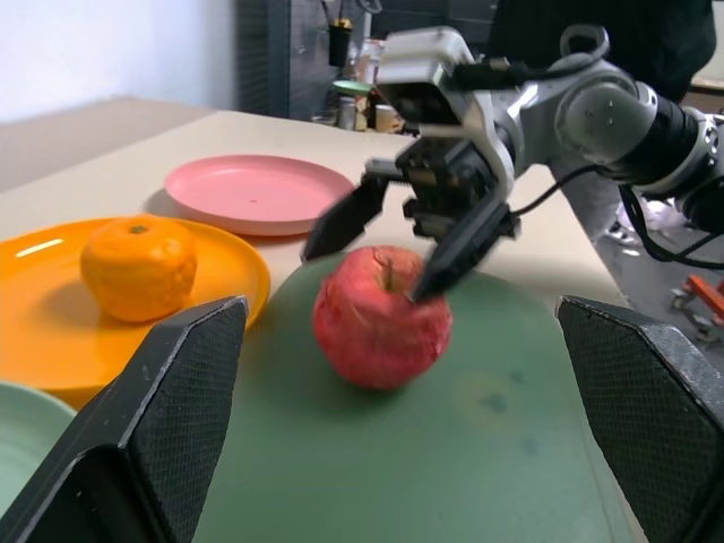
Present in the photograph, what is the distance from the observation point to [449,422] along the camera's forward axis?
9.45 inches

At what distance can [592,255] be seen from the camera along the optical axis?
0.453 meters

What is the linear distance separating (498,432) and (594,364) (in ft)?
0.563

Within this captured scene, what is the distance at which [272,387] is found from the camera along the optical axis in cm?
24.8

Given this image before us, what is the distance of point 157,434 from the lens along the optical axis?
62 mm

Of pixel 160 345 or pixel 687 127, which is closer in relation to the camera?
pixel 160 345

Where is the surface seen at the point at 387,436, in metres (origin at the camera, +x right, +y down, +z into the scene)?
(0.013, 0.084, 0.228)

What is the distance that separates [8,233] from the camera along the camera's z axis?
36.9 centimetres

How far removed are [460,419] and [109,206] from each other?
0.388 metres

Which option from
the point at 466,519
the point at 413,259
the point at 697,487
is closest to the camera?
the point at 697,487

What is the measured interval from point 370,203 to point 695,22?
3.211 feet

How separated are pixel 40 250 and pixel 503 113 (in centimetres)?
33.5

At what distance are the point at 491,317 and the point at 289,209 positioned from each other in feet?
0.787

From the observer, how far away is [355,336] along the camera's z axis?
226mm

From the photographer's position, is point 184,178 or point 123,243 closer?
point 123,243

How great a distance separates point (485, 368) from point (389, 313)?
3.73 inches

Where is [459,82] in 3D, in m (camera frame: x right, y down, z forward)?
(0.048, -0.094, 0.218)

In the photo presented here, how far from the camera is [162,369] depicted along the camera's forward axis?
0.065 meters

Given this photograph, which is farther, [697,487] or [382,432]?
[382,432]

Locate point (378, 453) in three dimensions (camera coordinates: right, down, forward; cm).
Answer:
(0.8, 8.9, 21.9)

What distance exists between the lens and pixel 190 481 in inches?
2.78

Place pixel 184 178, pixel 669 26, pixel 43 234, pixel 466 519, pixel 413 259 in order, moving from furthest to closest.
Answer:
pixel 669 26
pixel 184 178
pixel 43 234
pixel 413 259
pixel 466 519

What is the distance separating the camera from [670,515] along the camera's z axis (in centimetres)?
6.5
